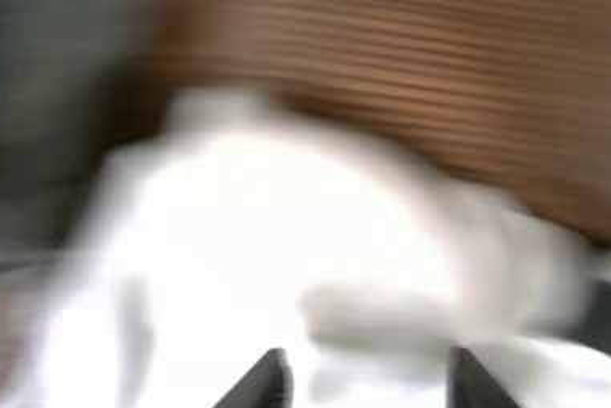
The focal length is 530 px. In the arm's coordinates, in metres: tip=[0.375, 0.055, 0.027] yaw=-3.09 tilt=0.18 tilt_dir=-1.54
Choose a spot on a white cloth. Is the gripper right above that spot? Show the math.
White cloth: pixel (281, 236)
Going straight down, the gripper lands at: (369, 291)
Offset right in the image ≈ -0.021 m
Offset up in the image ≈ 0.014 m
Image right, in the arm's axes = (cos(yaw), sin(yaw)) = (cos(-3.09), sin(-3.09)) = (-0.999, -0.052)
Image up, in the arm's axes = (-sin(yaw), cos(yaw)) = (0.052, -0.999)
Move = offset right × image right + offset up × image up = -0.021 × (-0.999, -0.052) + 0.014 × (0.052, -0.999) = (0.022, -0.013) m
New position = tip + move = (0.375, 0.055) + (0.022, -0.013) = (0.397, 0.042) m
Distance to move = √(0.022² + (-0.013)²) = 0.026 m
Lined up (within 0.02 m)? 0.026 ≥ 0.02, so no
